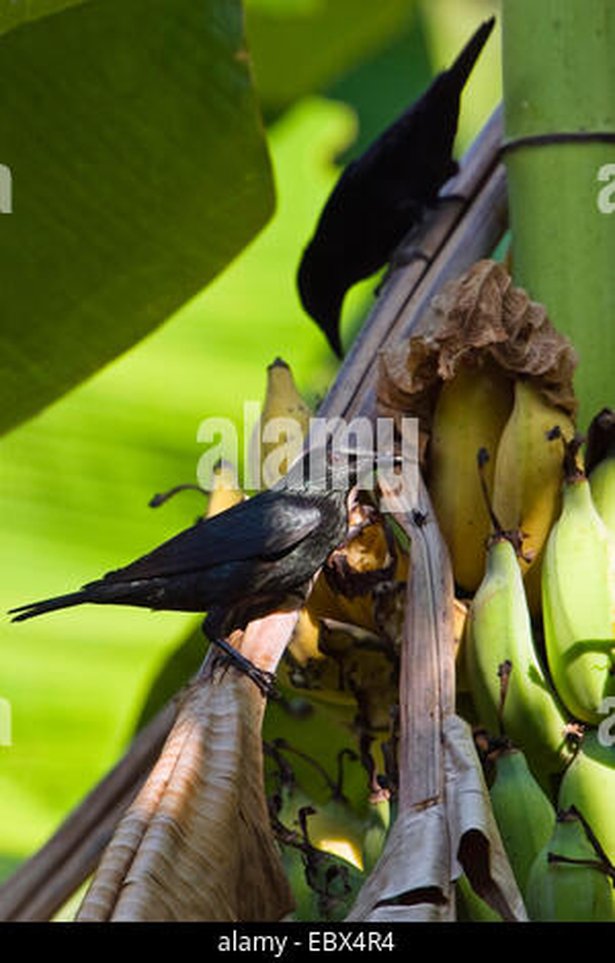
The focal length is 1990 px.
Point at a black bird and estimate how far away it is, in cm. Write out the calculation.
Pixel: (242, 552)
Endpoints: (17, 621), (390, 462)
Apparent size = √((390 - 17)² + (621 - 462)²) = 405 px
Physical size ≈ 18.8 cm
Distance = focal length · physical size / apparent size = 1990 · 18.8 / 405 = 92.4 cm
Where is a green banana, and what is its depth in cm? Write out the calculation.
Pixel: (513, 666)
Endpoints: (490, 539), (542, 783)
Apparent size = √((542 - 490)² + (783 - 539)²) = 249 px
Physical size ≈ 10.5 cm
Distance = focal length · physical size / apparent size = 1990 · 10.5 / 249 = 83.9 cm
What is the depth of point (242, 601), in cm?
91.5
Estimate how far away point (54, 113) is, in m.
1.12
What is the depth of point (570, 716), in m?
0.85
